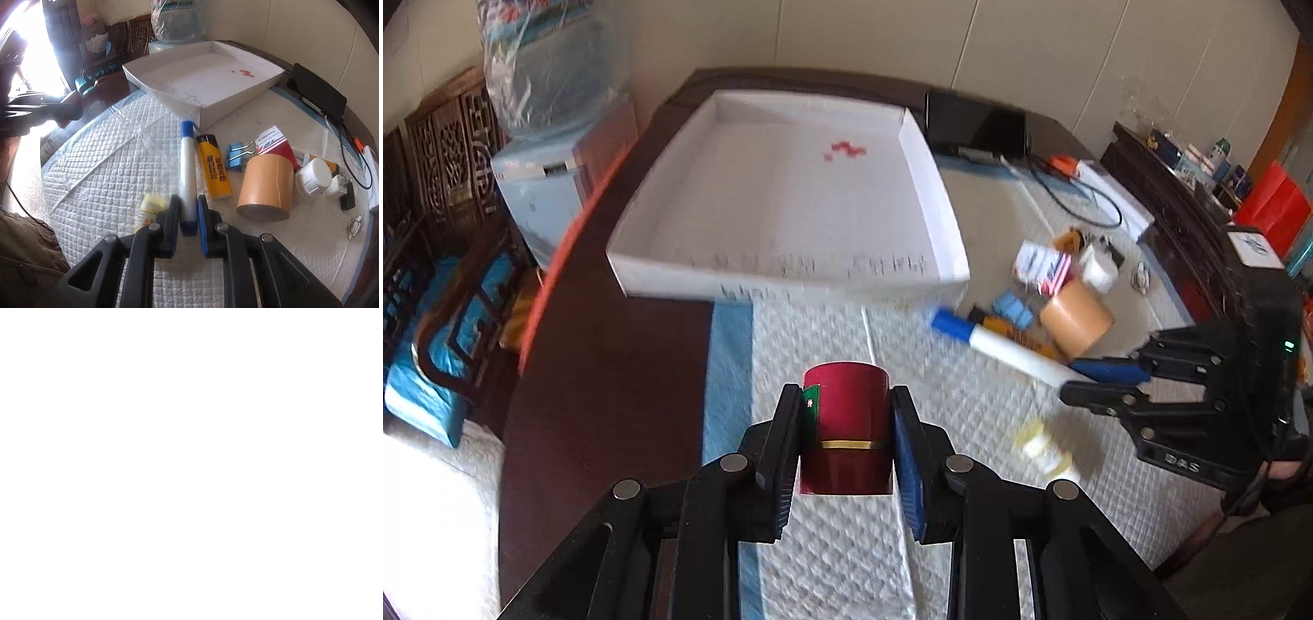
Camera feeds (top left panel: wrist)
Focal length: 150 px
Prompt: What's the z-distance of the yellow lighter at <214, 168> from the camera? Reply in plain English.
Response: The yellow lighter at <214, 168> sits about 14.1 centimeters away.

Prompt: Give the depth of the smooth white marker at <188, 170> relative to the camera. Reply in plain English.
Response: The camera is 13.1 centimeters from the smooth white marker at <188, 170>.

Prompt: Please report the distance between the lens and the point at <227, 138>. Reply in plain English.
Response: I'd estimate 17.6 centimeters.

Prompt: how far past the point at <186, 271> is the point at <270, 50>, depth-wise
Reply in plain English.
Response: The point at <270, 50> is 34.1 centimeters farther back.

